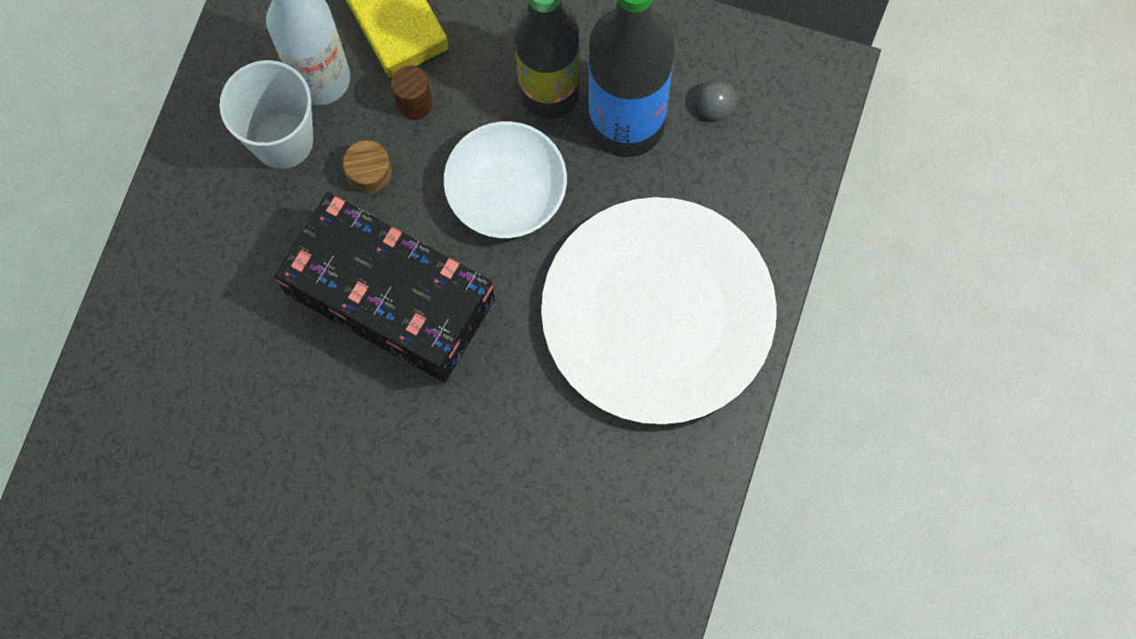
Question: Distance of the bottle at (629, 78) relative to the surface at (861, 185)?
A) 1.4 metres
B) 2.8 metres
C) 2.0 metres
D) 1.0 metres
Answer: D

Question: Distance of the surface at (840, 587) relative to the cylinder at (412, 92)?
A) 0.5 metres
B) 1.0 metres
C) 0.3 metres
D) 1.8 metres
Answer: B

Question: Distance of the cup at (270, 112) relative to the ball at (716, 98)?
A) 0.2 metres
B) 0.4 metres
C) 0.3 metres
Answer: B

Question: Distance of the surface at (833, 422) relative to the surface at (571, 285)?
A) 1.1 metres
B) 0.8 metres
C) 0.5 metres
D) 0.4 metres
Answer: B

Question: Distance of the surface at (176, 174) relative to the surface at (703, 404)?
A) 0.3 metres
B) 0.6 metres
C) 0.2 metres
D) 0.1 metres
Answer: B

